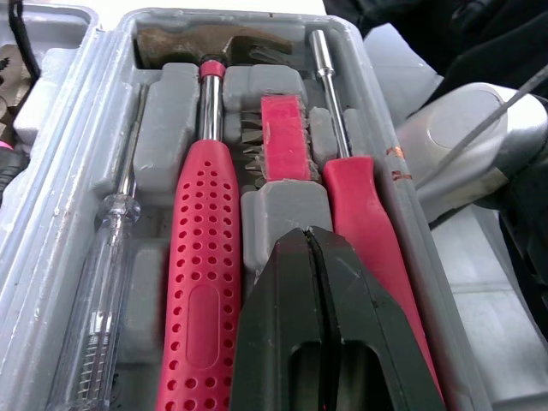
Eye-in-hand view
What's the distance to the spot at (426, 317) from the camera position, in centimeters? 9.2
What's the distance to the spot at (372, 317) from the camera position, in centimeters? 6.1
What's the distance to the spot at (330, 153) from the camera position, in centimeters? 12.5
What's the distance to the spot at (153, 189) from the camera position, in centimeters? 11.7
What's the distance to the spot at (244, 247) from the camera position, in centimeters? 10.6
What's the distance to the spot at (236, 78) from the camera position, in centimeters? 14.1
